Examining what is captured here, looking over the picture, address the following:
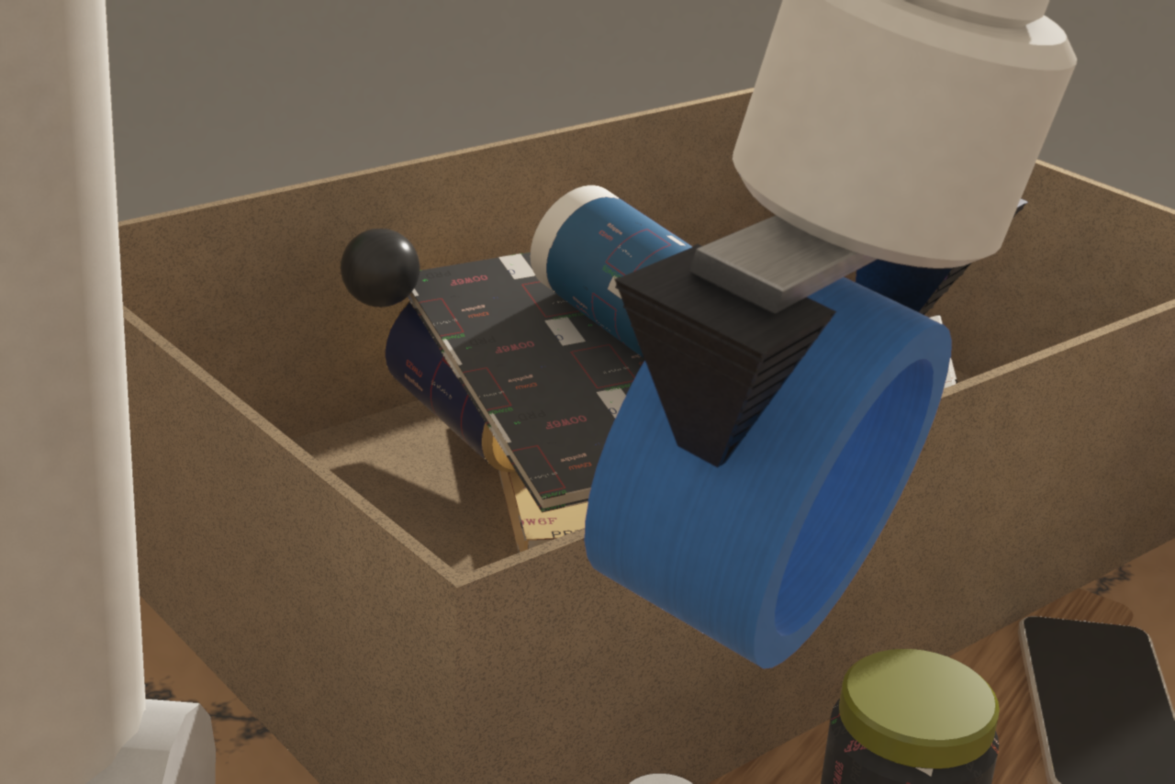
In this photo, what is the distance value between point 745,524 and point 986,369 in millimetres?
851

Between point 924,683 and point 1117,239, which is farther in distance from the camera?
point 1117,239

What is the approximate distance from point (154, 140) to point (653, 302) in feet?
11.978

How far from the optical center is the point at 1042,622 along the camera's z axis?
0.927 metres

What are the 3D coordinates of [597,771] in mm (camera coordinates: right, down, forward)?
(4, 167, 748)

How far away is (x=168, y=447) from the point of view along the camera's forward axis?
0.834m

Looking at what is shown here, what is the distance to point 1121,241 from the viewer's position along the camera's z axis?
3.533 ft

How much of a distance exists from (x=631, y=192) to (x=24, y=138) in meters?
0.720

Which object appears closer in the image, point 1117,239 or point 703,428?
point 703,428

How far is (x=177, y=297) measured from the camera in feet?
3.215

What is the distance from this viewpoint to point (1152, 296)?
3.507 feet

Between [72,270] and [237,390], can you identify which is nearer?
[72,270]

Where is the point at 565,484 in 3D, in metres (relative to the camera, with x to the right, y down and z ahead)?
(-0.011, 0.047, 0.867)

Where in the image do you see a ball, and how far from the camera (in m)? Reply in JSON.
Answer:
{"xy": [380, 267], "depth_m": 0.975}

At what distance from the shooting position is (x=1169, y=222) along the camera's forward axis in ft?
3.430

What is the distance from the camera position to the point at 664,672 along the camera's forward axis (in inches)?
29.54

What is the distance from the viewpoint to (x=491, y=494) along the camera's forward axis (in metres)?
1.028

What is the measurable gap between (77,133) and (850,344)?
24.9 centimetres
